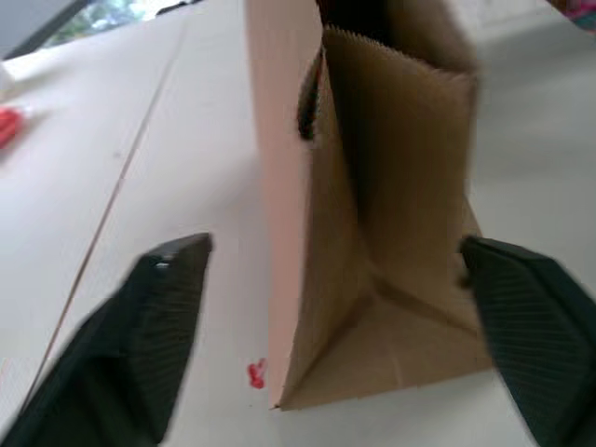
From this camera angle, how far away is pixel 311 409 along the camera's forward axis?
0.503ft

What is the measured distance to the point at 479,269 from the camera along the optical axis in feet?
0.293

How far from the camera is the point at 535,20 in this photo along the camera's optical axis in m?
0.297

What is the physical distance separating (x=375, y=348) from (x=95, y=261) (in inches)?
7.84

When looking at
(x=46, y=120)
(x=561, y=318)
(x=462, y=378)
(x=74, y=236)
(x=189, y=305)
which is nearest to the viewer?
(x=561, y=318)

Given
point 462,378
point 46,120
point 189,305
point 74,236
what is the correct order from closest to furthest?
point 189,305, point 462,378, point 74,236, point 46,120

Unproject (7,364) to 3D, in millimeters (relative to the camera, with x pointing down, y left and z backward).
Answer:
(81, 172, -213)

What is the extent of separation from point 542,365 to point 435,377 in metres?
0.090

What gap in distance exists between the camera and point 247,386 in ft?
0.535

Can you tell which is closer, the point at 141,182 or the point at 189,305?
the point at 189,305

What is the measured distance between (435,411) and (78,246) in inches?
10.03

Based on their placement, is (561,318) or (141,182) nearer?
(561,318)

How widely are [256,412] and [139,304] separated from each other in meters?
0.114

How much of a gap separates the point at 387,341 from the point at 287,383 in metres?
0.048

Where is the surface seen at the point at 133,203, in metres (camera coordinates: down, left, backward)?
(-0.018, 0.128, -0.282)

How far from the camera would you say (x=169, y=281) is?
7.2 centimetres

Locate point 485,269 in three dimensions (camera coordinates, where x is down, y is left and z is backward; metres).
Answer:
(0.010, -0.044, -0.086)

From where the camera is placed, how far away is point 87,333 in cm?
6.0

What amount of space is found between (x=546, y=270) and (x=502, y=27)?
0.320 meters

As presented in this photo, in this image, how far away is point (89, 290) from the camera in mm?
236

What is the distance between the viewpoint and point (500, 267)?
0.262ft

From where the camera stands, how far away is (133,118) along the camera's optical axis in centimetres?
37.1
